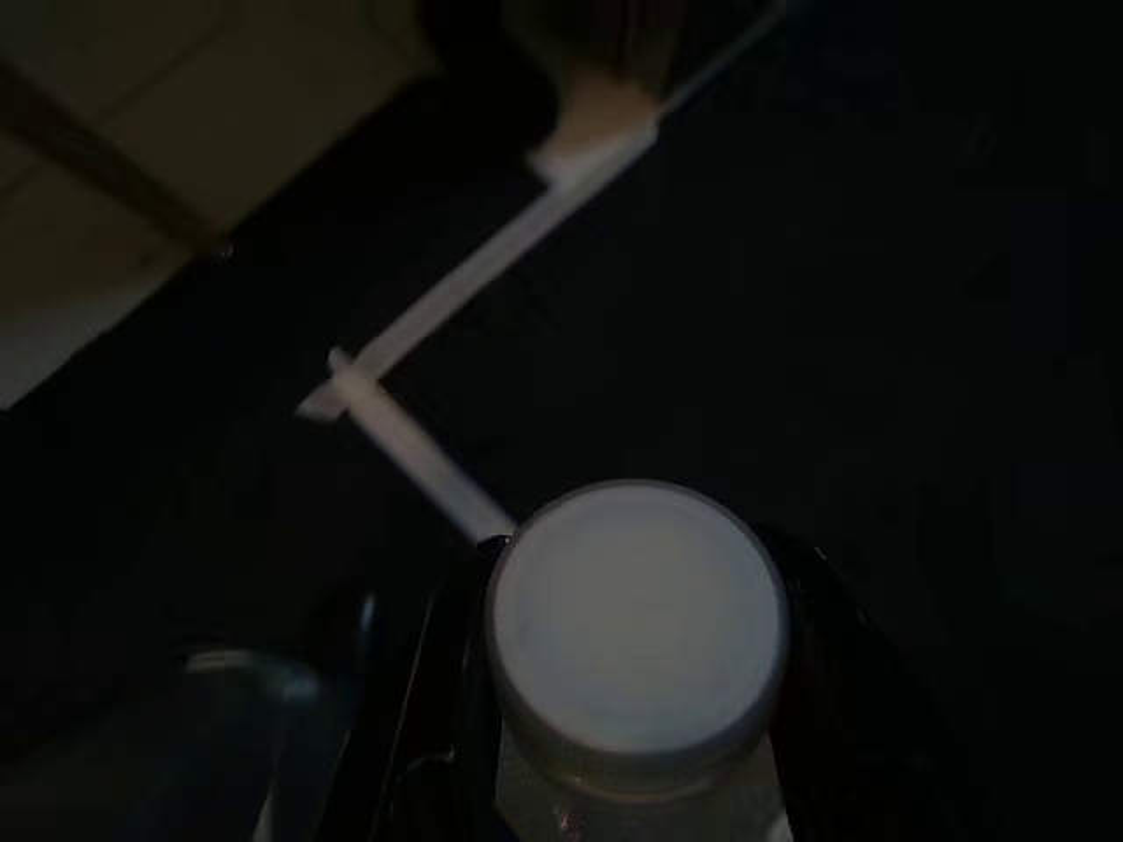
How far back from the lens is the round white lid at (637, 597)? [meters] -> 0.075 m or so.
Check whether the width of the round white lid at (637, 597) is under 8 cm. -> Yes.
